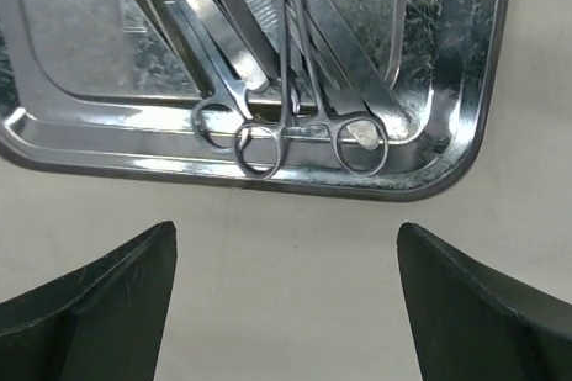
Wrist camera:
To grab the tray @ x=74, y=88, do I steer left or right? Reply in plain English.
Should be left.
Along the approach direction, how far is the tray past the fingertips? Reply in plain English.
The tray is 4.2in ahead.
